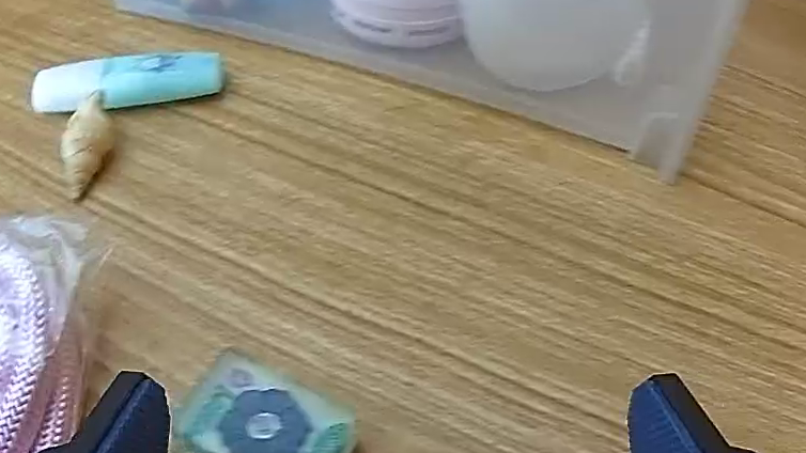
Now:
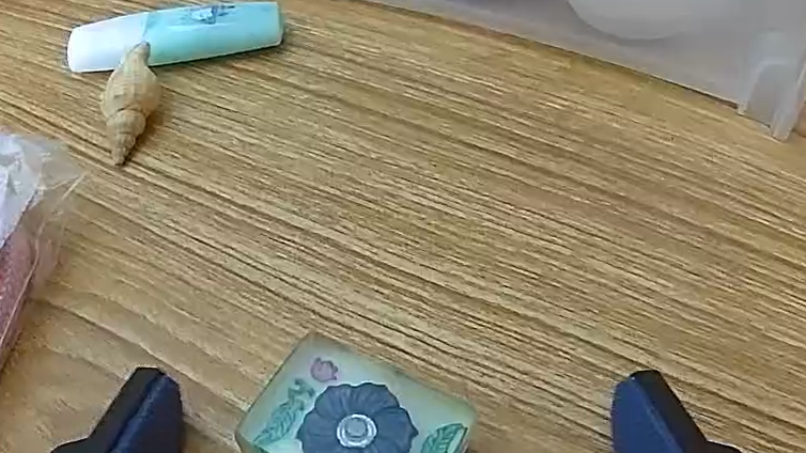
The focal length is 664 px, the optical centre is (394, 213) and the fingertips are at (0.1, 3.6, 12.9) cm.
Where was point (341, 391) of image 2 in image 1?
[252, 395]
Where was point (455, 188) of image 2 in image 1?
[363, 227]
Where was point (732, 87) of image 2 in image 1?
[624, 135]
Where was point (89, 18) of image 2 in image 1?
[52, 59]
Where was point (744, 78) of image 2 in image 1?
[634, 128]
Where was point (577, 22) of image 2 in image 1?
[486, 75]
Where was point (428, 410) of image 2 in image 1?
[320, 411]
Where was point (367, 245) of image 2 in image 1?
[283, 274]
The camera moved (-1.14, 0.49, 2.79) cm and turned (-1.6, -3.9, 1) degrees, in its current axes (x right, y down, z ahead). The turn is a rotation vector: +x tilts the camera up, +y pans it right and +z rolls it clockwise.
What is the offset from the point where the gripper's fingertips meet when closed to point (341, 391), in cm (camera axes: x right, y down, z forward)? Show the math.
Same point in image 1: (252, 395)
Lens distortion: too large to triangulate
Depth: about 11.3 cm
Right of the camera = (x - centre x) * depth / focal length = (341 - 394) * 11.3 / 664 = -0.9 cm
Down from the camera = (y - centre y) * depth / focal length = (391 - 213) * 11.3 / 664 = 3.0 cm
Offset = (right, down, depth) - fingertips = (-0.9, 3.0, 11.3) - (0.1, 3.6, 12.9) = (-1.0, -0.6, -1.6) cm
Between the fingers? yes
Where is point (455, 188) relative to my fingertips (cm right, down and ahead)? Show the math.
Same point in image 1: (363, 227)
Lens distortion: small
With the camera's turn undone = (363, 227) rotated by (1.6, 3.9, -1) degrees = (408, 209)
Parallax in x = 408 - 455 = -47 px
Pixels from centre = 408 - 394 = 14 px
Depth = (focal length * move right - pixels from centre * move ahead) / parallax = (664 * (-1.14) - 14 * 2.79) / (-47) = (-756.96 - 39.06) / (-47) = -796.02 / (-47) = 16.9 cm
Right of the camera = (x - centre x) * depth / focal length = (455 - 394) * 16.9 / 664 = 1.6 cm
Down from the camera = (y - centre y) * depth / focal length = (188 - 213) * 16.9 / 664 = -0.6 cm
Offset = (right, down, depth) - fingertips = (1.6, -0.6, 16.9) - (0.1, 3.6, 12.9) = (1.5, -4.2, 4.0) cm
Between the fingers? no
